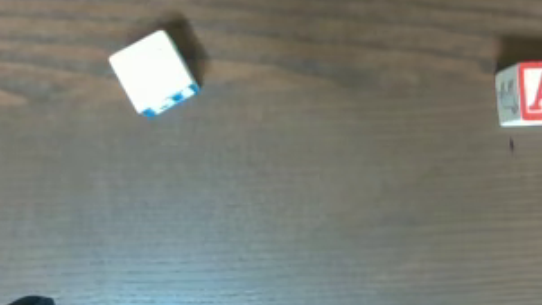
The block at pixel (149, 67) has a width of 31 mm.
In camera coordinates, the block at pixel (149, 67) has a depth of 277 mm.
